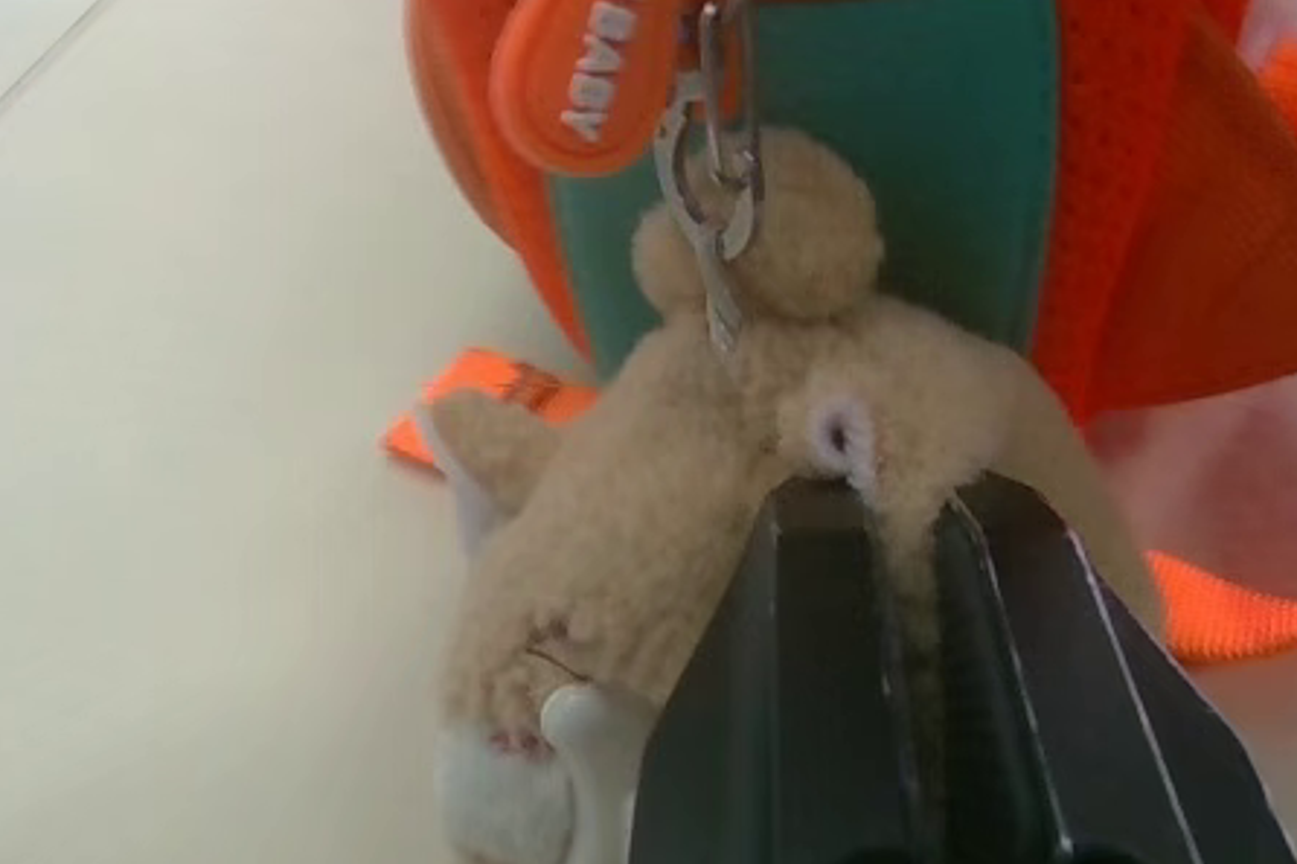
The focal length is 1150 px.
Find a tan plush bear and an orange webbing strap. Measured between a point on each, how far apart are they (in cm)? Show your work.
Tan plush bear: at (626, 510), depth ~ 9.4 cm
Orange webbing strap: at (1228, 626), depth ~ 14.9 cm
Gap in the image plane ~ 7.5 cm
Depth gap = 14.9 - 9.4 = 5.5 cm
Total distance = sqrt(gap in the image plane**2 + depth gap**2) = sqrt(7.5**2 + 5.5**2) = 9.3 cm
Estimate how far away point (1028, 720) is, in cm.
6.5
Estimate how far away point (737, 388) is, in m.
0.10
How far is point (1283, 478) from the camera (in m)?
0.17
